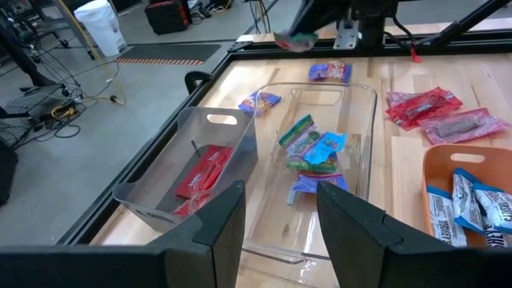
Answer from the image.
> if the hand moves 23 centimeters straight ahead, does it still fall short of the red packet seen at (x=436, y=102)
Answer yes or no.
Yes
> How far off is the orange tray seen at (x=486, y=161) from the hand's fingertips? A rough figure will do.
Approx. 33 centimeters
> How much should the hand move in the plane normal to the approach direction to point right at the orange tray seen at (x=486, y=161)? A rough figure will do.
26 centimeters to the right; 7 centimeters down
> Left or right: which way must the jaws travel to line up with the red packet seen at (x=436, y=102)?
Right
